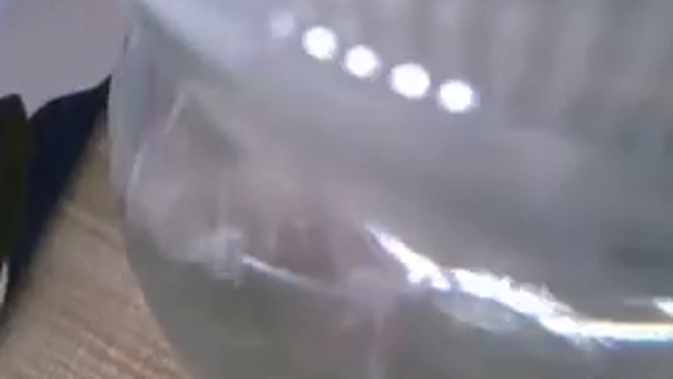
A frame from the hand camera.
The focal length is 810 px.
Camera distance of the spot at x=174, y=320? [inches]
7.9 inches.
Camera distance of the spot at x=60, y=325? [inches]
8.2 inches.
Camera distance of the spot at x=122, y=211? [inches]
8.3 inches.
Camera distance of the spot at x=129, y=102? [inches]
8.3 inches.
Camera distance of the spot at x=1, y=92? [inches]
6.9 inches.
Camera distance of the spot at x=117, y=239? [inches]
8.5 inches.
